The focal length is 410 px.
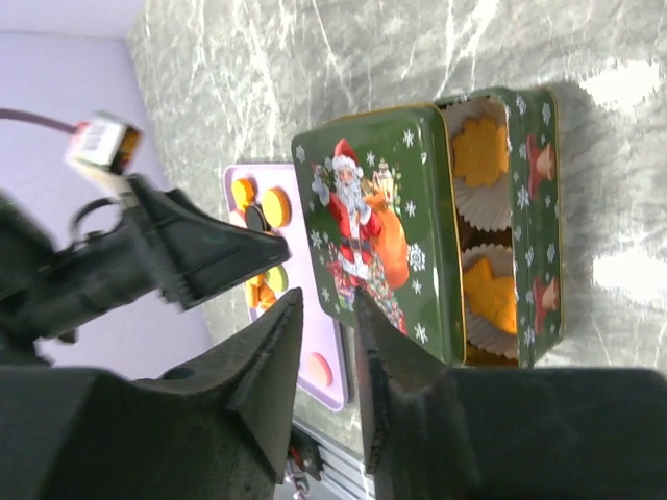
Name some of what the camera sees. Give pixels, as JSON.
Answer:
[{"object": "tray", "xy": [303, 255]}]

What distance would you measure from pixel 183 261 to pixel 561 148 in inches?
10.10

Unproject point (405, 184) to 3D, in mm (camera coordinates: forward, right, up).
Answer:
(248, 39, 38)

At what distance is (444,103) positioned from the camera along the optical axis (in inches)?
9.36

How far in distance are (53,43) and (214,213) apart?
0.447 metres

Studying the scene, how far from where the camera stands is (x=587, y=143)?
226mm

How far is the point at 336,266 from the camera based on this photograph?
345 millimetres

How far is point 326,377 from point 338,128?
0.335 m

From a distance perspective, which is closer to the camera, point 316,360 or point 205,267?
point 205,267

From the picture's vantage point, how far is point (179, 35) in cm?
59.3

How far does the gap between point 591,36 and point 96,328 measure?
85.9 centimetres

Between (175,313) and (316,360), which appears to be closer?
(316,360)

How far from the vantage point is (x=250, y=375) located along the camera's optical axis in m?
0.077

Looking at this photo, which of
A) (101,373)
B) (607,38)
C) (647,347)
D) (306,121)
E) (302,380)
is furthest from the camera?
(302,380)

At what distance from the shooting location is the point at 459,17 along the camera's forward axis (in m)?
0.263

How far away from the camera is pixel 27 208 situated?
2.333 feet

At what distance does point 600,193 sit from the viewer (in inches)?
8.98

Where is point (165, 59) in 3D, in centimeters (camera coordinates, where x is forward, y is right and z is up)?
(65.9, -28.7, 30.5)
